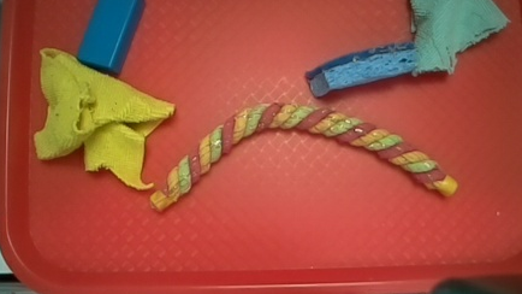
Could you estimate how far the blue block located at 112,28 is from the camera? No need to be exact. Depth: 27 cm.
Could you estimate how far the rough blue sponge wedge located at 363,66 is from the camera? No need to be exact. Depth: 26 cm.
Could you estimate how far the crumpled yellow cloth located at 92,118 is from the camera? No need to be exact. Depth: 25 cm.
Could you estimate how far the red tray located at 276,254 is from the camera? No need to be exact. Depth: 28 cm.
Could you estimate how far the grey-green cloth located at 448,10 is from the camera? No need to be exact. Depth: 27 cm.
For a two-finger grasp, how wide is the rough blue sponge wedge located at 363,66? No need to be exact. Just about 2 cm.
